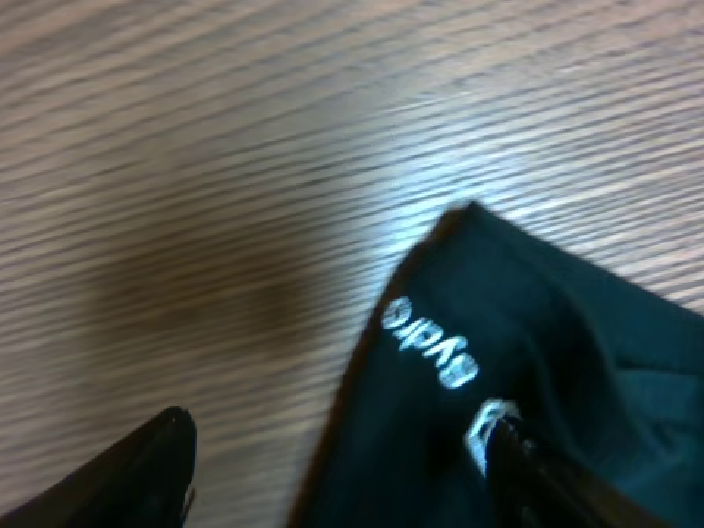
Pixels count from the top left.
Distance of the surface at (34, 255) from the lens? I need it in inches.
5.2 in
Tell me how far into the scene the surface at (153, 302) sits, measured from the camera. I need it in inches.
5.2 in
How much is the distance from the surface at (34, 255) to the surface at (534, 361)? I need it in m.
0.142 m
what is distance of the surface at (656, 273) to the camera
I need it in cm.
13.5 cm
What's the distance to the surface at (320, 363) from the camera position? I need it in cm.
13.4 cm
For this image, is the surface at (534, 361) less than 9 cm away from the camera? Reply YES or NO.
NO
